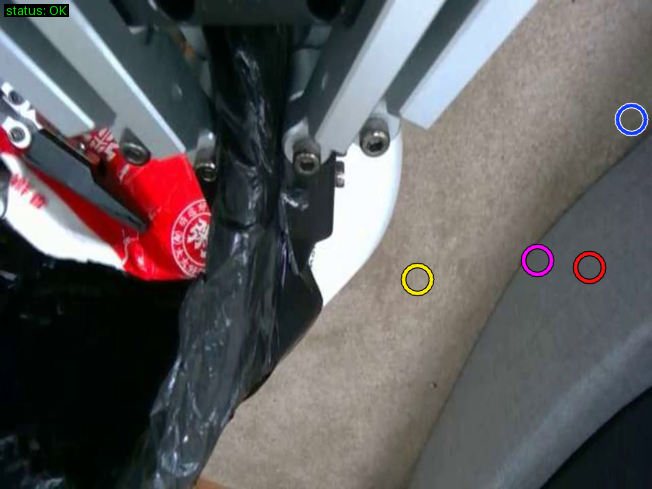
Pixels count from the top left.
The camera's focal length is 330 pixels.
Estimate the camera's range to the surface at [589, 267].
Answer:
~36 cm
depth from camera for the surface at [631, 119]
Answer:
~39 cm
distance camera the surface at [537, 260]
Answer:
~44 cm
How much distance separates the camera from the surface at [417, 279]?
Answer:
~50 cm
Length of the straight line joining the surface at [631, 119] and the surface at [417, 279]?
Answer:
~29 cm
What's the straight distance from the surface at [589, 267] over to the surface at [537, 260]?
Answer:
~8 cm
